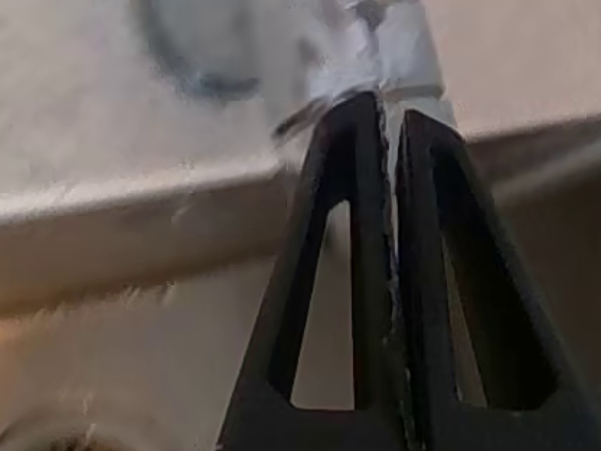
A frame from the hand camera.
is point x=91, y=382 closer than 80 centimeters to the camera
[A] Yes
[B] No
[A]
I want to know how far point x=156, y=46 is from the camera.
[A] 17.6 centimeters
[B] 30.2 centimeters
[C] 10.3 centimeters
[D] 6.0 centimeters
[B]
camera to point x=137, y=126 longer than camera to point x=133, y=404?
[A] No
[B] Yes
[A]
